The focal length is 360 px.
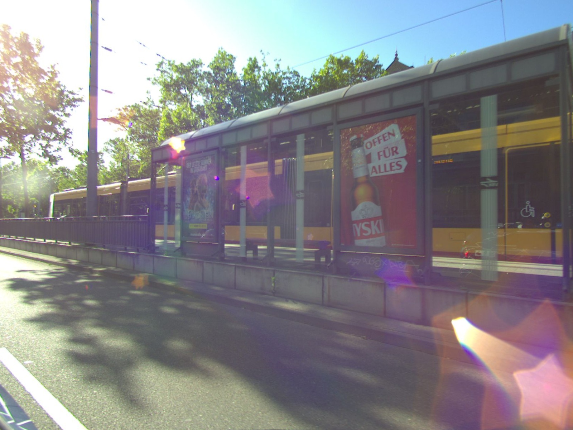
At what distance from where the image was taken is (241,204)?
6814mm

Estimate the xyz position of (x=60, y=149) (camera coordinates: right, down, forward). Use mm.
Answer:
(-11908, -3351, 18560)

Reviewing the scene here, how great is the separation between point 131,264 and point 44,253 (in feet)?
21.1

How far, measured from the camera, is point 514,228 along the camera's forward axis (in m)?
7.10

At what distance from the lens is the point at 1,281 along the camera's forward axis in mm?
7754

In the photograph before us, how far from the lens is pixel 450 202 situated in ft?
14.4

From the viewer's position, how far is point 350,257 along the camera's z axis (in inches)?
254

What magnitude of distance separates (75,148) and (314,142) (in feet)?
54.7

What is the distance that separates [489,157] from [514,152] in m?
3.72

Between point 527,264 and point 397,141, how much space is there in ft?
8.76

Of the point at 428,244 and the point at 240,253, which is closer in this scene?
the point at 428,244

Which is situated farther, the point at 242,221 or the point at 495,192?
the point at 242,221

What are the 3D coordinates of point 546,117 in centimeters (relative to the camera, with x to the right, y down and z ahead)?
(490, -178, 684)

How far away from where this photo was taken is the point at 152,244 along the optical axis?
8.91 meters

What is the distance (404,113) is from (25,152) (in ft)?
71.6

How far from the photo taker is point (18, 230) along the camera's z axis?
16.9 metres

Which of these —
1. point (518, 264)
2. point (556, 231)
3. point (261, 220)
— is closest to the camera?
point (518, 264)

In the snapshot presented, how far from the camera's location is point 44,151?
18.6 m

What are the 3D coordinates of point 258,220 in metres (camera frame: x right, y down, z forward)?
(-0.93, 0.18, 11.75)

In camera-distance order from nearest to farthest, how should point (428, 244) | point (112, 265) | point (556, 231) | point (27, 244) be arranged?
1. point (428, 244)
2. point (556, 231)
3. point (112, 265)
4. point (27, 244)

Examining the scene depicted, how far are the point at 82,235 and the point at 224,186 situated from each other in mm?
7105

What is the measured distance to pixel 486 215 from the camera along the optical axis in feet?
13.7

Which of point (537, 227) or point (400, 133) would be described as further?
point (537, 227)
